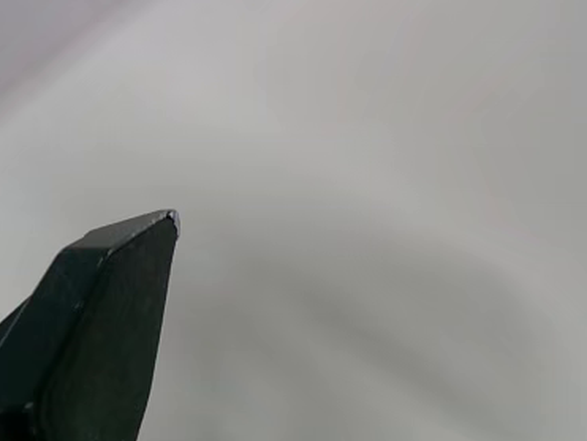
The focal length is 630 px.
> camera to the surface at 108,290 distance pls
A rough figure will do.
0.07 m
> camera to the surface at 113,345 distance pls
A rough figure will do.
0.07 m
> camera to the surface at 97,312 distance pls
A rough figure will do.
0.07 m
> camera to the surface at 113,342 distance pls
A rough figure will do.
0.07 m
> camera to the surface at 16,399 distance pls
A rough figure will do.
0.06 m
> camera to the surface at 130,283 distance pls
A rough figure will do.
0.08 m
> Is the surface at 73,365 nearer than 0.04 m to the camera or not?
No
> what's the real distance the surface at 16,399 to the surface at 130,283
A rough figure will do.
0.02 m
